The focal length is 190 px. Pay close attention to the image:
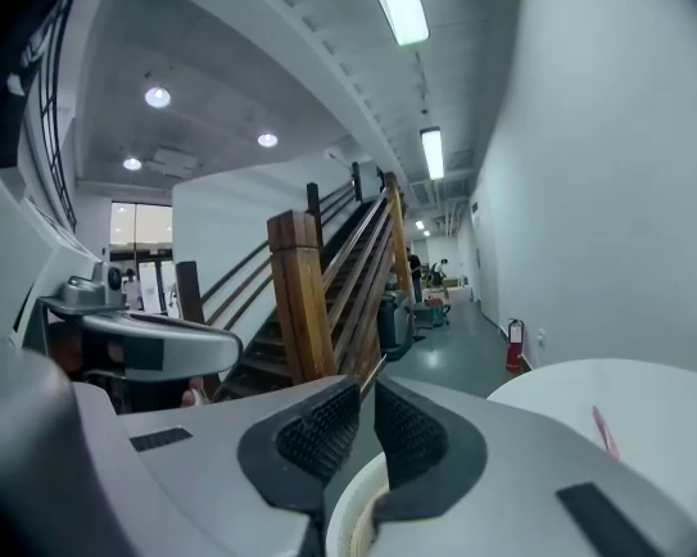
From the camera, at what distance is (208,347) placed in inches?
4.32

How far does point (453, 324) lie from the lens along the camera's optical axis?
2888 mm

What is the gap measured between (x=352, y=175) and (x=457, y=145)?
332.0 centimetres

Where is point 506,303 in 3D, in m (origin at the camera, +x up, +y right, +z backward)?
(-0.286, 1.799, -1.797)

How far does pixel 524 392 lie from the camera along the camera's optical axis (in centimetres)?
25.8

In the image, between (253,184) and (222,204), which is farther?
(253,184)

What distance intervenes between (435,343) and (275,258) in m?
2.27

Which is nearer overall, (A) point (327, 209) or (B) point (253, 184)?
(B) point (253, 184)

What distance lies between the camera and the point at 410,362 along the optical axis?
1960 millimetres

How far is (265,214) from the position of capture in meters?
2.52

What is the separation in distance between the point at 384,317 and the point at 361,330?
0.55m

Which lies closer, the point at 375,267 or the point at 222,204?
the point at 375,267

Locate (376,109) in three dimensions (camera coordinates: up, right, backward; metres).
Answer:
(1.766, 0.254, -1.640)

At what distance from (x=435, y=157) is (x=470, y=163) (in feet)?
3.32

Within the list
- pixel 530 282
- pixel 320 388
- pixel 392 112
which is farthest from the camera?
pixel 392 112

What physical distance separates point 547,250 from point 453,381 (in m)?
1.28

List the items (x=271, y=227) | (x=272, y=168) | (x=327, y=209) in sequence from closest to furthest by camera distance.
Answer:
(x=271, y=227), (x=272, y=168), (x=327, y=209)

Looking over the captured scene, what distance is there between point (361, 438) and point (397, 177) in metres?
3.32

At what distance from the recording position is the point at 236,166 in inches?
85.87

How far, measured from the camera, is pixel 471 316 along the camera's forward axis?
10.066 ft

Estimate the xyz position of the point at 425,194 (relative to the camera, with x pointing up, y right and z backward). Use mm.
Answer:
(1818, 1622, -3765)

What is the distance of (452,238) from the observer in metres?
4.38

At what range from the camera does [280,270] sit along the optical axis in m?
0.83
